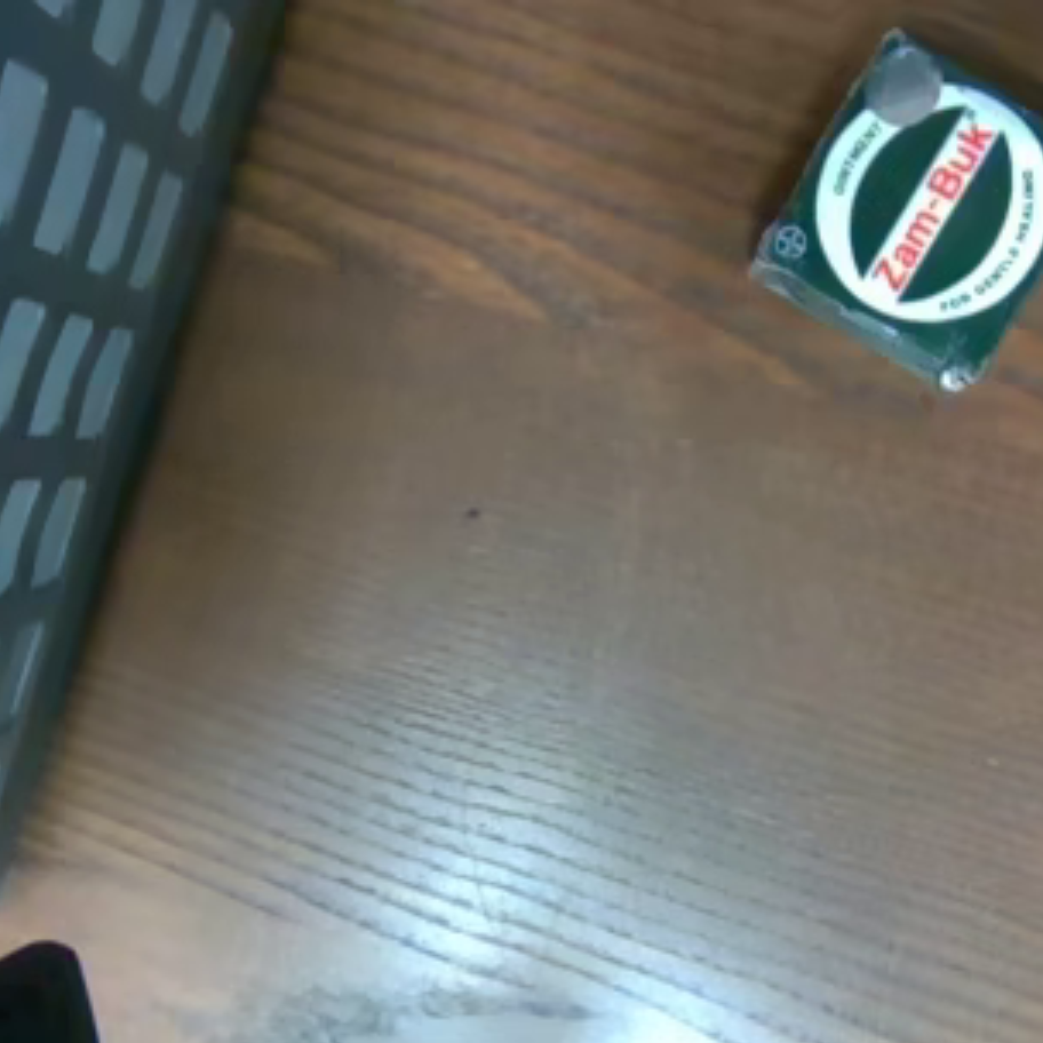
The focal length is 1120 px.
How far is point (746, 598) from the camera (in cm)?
30.2
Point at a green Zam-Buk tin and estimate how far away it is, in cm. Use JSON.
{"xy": [914, 238], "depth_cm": 26.5}
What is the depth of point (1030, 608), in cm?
29.8
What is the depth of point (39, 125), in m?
0.19
